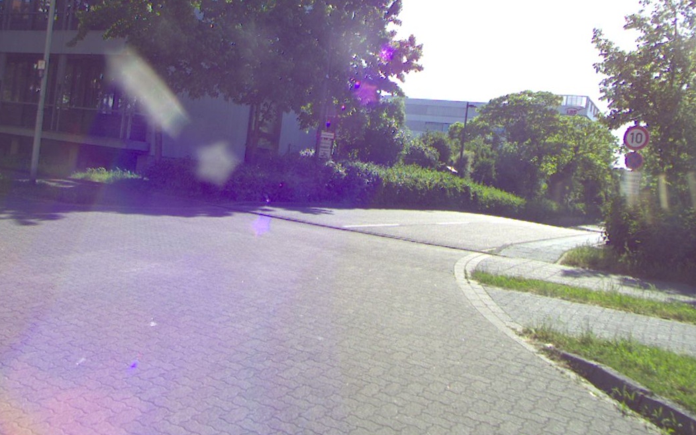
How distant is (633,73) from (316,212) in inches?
382

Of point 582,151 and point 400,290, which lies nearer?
point 400,290

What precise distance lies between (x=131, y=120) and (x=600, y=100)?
1565 cm

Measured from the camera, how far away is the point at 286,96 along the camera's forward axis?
60.4 feet

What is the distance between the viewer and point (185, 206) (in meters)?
14.3

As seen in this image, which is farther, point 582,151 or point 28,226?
point 582,151

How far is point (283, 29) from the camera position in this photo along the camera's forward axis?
2043cm

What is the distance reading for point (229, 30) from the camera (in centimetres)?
1676

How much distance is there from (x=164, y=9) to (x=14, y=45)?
13842 mm

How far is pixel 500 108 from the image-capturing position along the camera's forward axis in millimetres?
55641

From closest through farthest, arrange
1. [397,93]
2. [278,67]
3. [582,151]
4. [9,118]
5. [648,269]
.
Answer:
1. [648,269]
2. [278,67]
3. [397,93]
4. [9,118]
5. [582,151]

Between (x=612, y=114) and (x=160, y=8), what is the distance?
12.5m

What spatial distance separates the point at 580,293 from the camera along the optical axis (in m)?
8.45

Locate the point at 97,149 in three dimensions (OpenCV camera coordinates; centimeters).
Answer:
(-981, -254, 2470)

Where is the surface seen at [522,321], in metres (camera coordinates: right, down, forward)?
(1.74, 0.99, 6.84)

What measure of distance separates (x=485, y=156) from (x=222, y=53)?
116ft

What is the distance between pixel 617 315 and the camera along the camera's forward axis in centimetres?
751

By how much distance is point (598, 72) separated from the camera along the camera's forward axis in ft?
63.8

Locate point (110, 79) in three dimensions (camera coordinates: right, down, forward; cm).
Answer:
(-954, -532, 2527)

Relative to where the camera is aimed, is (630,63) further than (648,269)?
Yes

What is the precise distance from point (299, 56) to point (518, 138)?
37.6 metres

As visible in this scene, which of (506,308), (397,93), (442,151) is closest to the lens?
(506,308)

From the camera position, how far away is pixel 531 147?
56.7 meters
